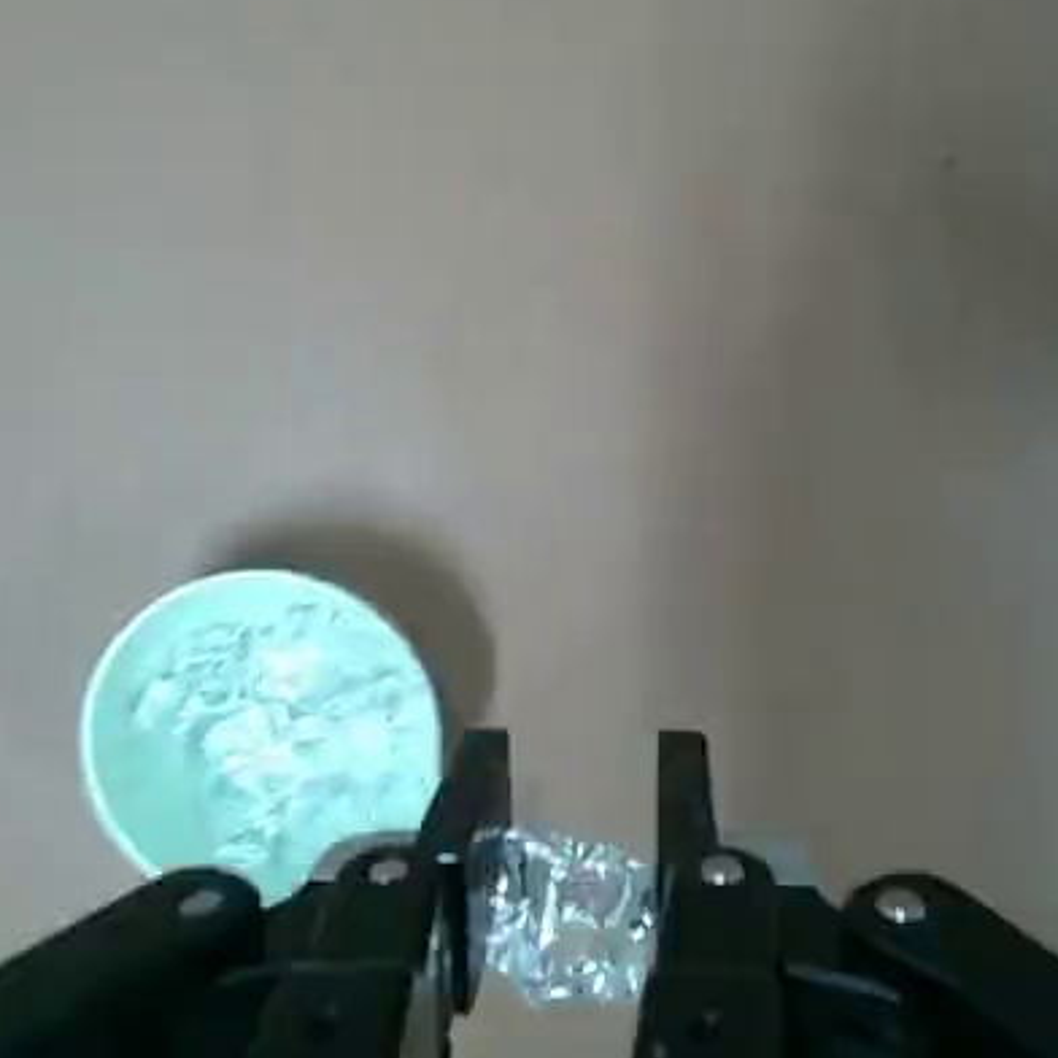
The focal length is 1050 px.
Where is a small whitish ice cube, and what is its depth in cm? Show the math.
Position in the image: (560, 910)
Endpoints: (562, 835), (562, 1002)
Span in the image = 1002 - 835 = 167 px
Physical span ≈ 2.6 cm
Depth = focal length * physical span / span in the image = 1050 * 2.6 / 167 = 16.3 cm
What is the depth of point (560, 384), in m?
0.446
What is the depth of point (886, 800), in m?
0.466
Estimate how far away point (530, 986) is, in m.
0.166
